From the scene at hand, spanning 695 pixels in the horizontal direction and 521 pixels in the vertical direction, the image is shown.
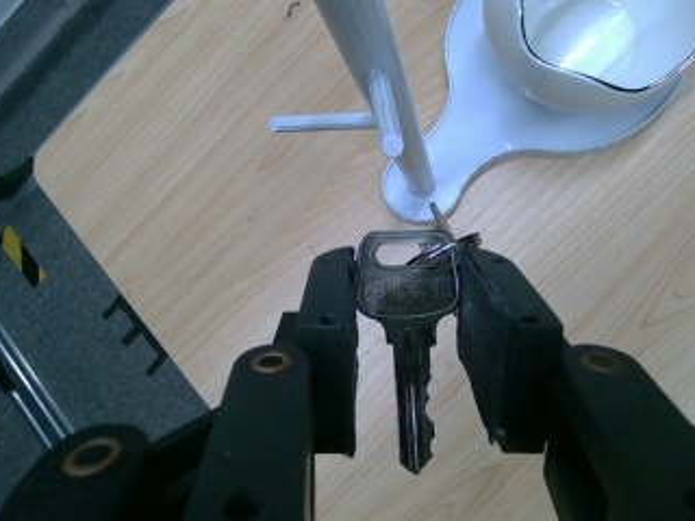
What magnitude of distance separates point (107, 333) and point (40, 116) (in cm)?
61.5

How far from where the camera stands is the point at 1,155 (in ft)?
4.188

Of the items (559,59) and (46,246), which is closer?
(559,59)

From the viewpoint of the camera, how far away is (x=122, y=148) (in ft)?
1.412

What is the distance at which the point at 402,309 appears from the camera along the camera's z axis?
106mm

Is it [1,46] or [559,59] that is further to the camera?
[1,46]

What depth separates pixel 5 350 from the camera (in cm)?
120.1

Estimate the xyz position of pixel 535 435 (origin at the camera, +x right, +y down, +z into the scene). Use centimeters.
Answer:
(3.2, 3.0, 7.8)

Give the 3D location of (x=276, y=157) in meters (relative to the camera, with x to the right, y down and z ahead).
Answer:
(-0.058, -0.085, 0.391)

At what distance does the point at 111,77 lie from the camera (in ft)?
1.453

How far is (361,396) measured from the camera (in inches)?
13.85

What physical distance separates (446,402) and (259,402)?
0.296 meters

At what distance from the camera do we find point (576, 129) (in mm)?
322

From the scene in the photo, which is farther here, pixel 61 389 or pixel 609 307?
pixel 61 389

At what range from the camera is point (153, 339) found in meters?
1.099

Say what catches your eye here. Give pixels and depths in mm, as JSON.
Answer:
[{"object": "post", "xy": [368, 74], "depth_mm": 173}, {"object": "silver key", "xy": [407, 291], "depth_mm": 108}]

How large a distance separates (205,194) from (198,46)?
0.136 m

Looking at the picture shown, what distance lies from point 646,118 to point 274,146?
0.275m
